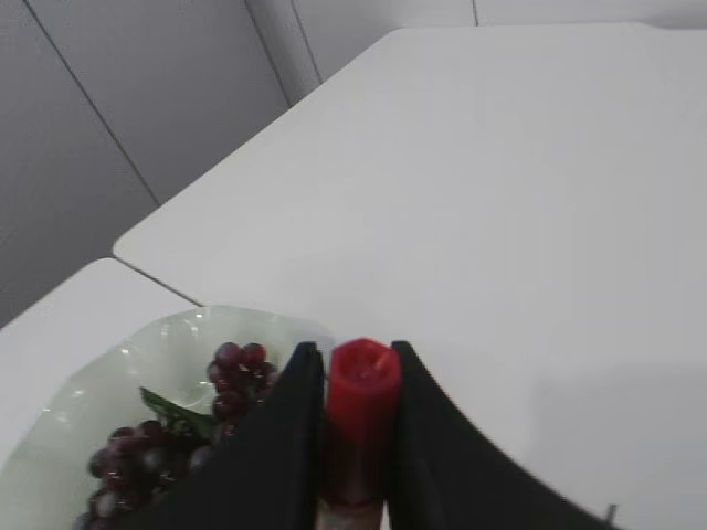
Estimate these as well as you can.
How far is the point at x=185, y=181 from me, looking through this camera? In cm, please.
123.5cm
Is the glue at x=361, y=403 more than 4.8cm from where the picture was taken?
Yes
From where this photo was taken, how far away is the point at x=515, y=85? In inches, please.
27.1in
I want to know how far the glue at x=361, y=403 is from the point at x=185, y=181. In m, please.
1.219m
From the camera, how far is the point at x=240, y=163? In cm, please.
78.1cm
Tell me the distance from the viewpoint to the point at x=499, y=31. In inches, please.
32.7in
